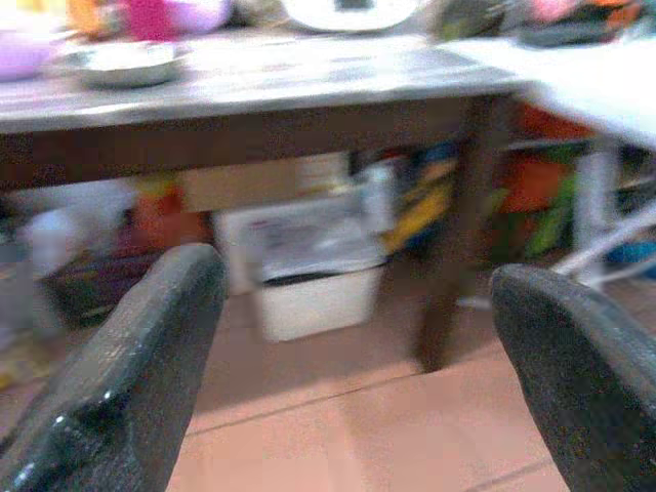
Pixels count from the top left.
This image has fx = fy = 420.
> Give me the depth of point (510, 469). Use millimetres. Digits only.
817
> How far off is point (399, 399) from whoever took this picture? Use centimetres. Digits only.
95
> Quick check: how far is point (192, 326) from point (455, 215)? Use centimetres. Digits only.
78
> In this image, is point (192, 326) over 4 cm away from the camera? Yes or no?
yes
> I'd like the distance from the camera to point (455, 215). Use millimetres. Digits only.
809
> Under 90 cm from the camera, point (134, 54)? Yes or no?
yes
